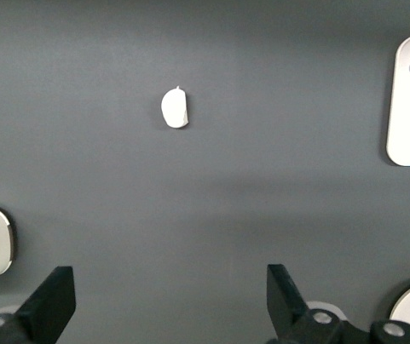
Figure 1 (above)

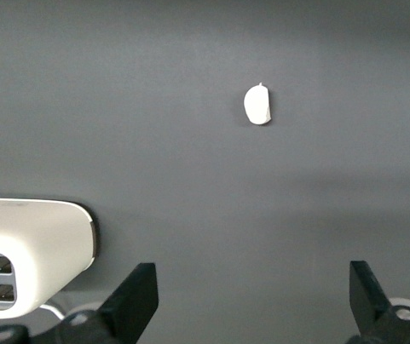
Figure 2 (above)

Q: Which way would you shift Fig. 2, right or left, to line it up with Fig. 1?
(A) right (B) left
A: B
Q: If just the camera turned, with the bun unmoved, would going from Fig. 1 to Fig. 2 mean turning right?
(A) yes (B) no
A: B
